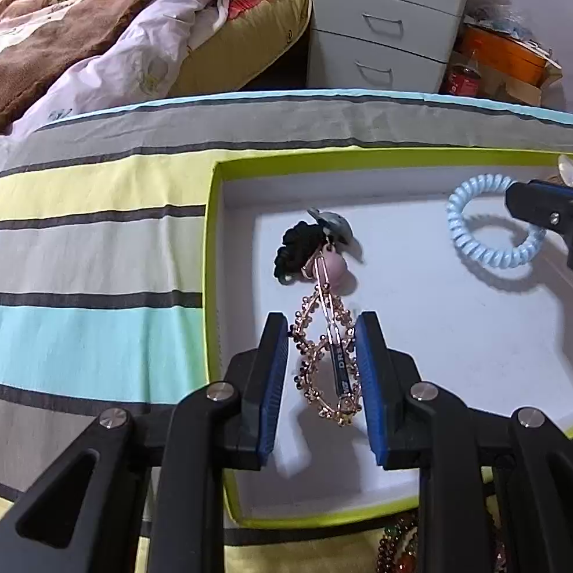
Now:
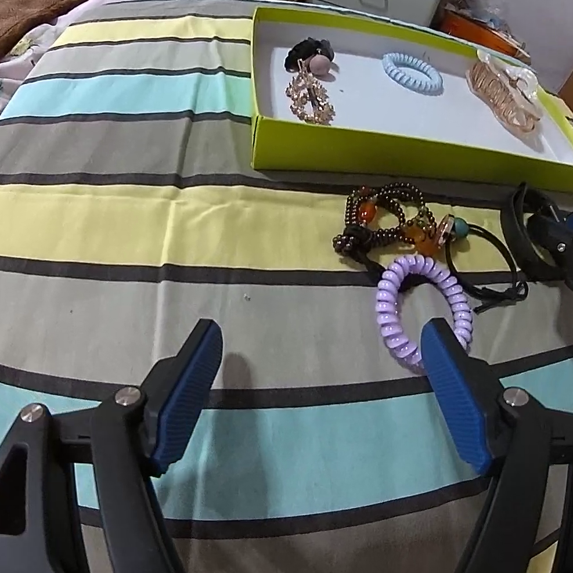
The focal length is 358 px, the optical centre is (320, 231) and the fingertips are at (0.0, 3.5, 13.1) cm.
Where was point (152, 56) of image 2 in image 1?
[83, 259]
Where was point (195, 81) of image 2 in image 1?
[142, 327]
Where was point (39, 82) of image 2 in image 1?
out of view
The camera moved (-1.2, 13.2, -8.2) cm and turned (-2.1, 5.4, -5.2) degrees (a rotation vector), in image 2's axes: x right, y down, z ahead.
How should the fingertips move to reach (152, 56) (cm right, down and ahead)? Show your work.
Same point in image 1: (83, 259)
Lens distortion: too large to triangulate
Estimated depth ≈ 22.8 cm
Right of the camera ≈ -12.8 cm
Down from the camera ≈ -13.4 cm
From the fingertips = (right, down, depth) − fingertips = (-12.8, -13.4, 22.8) − (0.0, 3.5, 13.1) = (-12.8, -16.9, 9.7) cm
Between the fingers? no
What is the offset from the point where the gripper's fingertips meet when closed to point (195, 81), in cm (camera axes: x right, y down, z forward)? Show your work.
Same point in image 1: (142, 327)
Lens distortion: too large to triangulate
Estimated depth ≈ 21.7 cm
Right of the camera ≈ -8.4 cm
Down from the camera ≈ -10.1 cm
From the fingertips = (right, down, depth) − fingertips = (-8.4, -10.1, 21.7) − (0.0, 3.5, 13.1) = (-8.4, -13.6, 8.6) cm
Between the fingers? no
